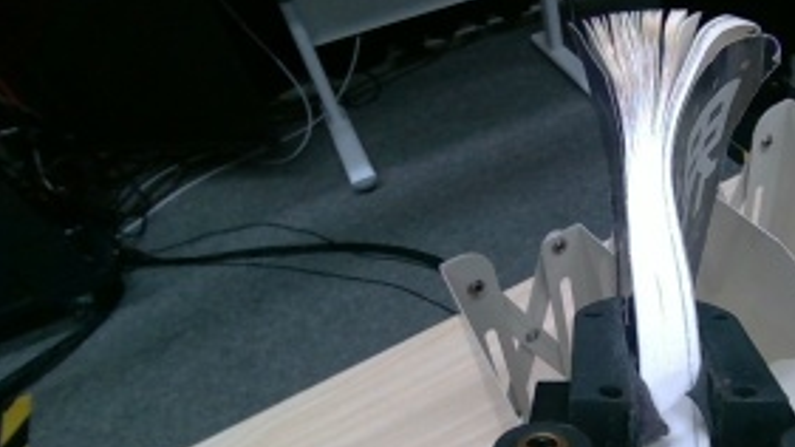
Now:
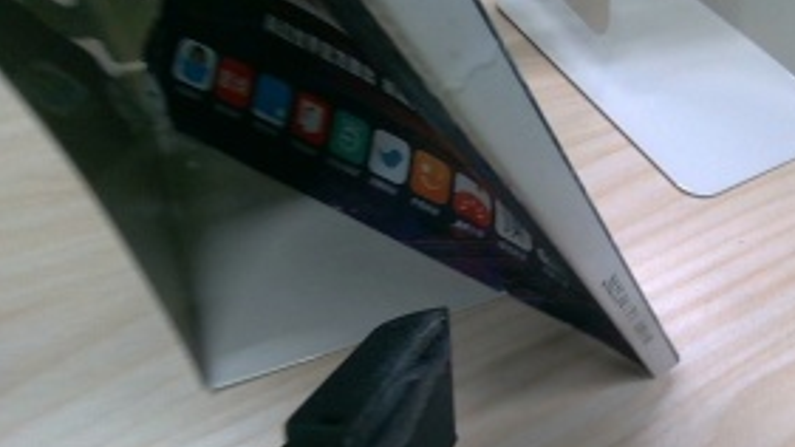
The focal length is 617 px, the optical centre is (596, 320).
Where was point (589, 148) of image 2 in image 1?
out of view
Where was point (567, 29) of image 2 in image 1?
hidden
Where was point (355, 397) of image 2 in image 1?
on the gripper
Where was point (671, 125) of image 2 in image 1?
out of view
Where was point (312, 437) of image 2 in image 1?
on the gripper
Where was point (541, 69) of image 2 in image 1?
hidden
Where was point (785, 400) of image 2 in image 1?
out of view
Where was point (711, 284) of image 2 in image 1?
out of view
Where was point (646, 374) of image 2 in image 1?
out of view
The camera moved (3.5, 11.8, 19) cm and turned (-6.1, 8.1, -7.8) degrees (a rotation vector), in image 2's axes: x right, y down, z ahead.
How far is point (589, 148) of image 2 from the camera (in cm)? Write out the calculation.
In image 1: out of view, so can't triangulate
Depth by eye ≈ 21.3 cm
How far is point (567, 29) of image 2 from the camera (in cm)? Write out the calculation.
In image 1: hidden, so can't triangulate
Depth by eye ≈ 25.0 cm
